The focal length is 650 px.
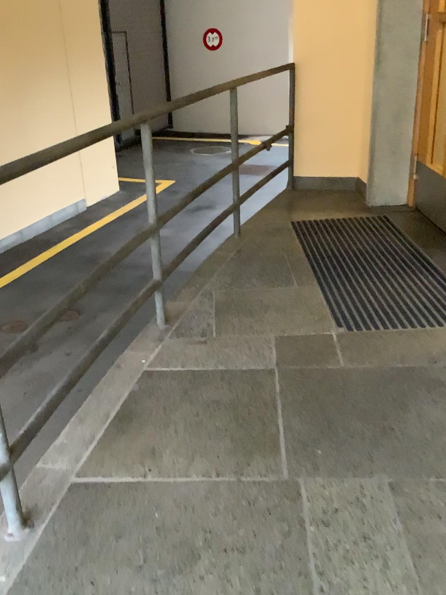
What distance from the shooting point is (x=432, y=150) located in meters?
4.11

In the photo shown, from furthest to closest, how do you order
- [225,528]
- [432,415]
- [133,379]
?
[133,379] → [432,415] → [225,528]

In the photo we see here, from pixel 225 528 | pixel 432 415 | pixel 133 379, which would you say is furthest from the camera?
pixel 133 379

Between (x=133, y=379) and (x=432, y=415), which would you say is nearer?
(x=432, y=415)

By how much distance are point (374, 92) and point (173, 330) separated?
257cm

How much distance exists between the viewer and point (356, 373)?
2.47 m

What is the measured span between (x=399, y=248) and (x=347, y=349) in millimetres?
1361

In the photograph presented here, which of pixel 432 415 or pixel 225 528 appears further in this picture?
pixel 432 415

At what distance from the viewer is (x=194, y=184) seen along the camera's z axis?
3.38m

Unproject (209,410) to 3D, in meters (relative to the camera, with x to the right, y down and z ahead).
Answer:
(-0.05, 0.40, 2.27)

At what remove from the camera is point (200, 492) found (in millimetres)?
1858

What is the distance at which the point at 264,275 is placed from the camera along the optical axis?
137 inches

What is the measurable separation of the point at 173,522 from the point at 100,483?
0.29m

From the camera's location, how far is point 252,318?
296 cm

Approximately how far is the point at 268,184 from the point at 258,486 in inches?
119

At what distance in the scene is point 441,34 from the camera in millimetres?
3895

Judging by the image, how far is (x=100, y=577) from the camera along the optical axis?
1.57 meters

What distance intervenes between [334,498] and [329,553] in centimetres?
22

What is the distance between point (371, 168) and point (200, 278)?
71.3 inches

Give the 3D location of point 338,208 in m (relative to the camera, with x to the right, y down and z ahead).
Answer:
(0.82, -0.63, 4.65)

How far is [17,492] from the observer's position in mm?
1848

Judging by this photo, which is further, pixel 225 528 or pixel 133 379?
pixel 133 379

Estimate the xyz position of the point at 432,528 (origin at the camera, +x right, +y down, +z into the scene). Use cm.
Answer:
(54, 60, 169)
